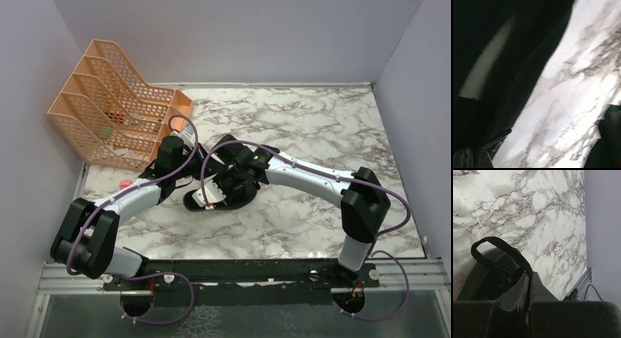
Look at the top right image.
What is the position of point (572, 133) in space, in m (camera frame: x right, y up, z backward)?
(0.034, -0.050, -0.313)

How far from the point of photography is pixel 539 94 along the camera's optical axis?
278 mm

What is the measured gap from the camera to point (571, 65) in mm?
289

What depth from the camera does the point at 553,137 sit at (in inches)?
11.86

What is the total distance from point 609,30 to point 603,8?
0.022 metres

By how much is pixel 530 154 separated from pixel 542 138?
0.063ft

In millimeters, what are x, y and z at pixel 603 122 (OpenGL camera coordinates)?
(28, -17, -135)

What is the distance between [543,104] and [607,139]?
15.8cm

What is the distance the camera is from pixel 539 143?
0.294 metres

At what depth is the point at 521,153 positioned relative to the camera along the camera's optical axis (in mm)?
285

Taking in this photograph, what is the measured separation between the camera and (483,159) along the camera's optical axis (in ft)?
0.396

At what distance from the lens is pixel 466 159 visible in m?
0.120

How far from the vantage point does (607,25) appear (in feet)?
0.982

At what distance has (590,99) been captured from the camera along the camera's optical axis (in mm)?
313

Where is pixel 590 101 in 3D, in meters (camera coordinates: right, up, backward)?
(0.052, -0.018, -0.314)
